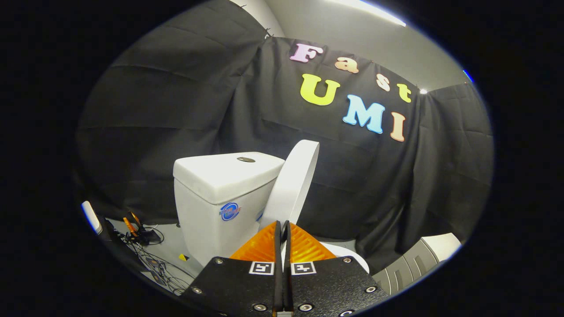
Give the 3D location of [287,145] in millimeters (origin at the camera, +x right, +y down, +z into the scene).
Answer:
(3, -165, 1110)

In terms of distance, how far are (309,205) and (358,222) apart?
0.56 m

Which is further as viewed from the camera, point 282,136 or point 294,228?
point 282,136

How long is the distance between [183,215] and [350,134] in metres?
1.20

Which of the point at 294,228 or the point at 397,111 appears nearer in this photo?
the point at 294,228

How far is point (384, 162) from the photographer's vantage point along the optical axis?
107.1 cm

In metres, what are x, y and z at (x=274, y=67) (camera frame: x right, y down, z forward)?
(-0.111, -0.997, 1.010)

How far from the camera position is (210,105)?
85.6 cm

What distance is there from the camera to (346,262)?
2.44 inches

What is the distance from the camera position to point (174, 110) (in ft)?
2.03

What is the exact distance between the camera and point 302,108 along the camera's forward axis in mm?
1077

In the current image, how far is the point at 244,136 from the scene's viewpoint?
1.05 metres

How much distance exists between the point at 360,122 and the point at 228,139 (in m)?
1.09

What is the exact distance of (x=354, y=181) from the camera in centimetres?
111.2

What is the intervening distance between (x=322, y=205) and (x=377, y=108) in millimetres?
1120

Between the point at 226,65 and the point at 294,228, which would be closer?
the point at 294,228

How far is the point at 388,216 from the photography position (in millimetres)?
1036

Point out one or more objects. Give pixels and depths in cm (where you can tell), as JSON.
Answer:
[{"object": "toilet lid", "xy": [294, 182]}, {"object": "tank", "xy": [222, 193], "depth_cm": 20.0}]
